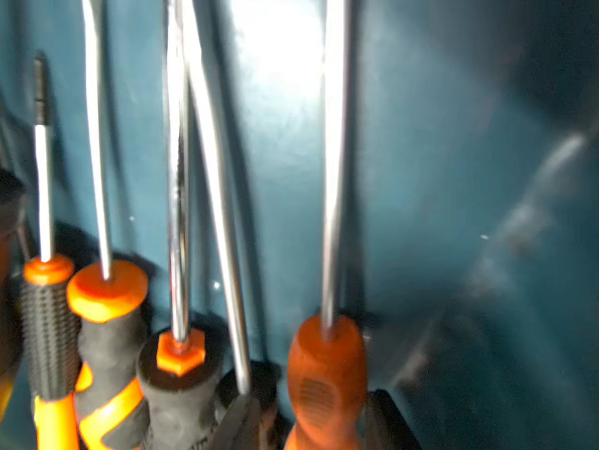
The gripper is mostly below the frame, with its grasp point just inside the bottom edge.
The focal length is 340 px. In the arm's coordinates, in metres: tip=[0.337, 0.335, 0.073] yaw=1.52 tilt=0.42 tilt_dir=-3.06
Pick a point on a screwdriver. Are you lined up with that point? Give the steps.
Screwdriver: pixel (325, 364)
Spot straight below the gripper: (327, 424)
Offset right in the image ~ -0.001 m
Offset up in the image ~ 0.019 m
Image right, in the arm's axes = (cos(yaw), sin(yaw)) = (cos(1.52), sin(1.52)) = (0.051, 0.999)
Image up, in the arm's axes = (-sin(yaw), cos(yaw)) = (-0.999, 0.051)
Move = offset right * image right + offset up * image up = -0.001 * (0.051, 0.999) + 0.019 * (-0.999, 0.051) = (-0.019, 0.000) m
New position = tip + move = (0.337, 0.335) + (-0.019, 0.000) = (0.318, 0.335) m
Distance to move = sqrt((-0.019)**2 + 0.000**2) = 0.019 m
Lined up (within 0.02 m)? 0.019 < 0.02, so yes
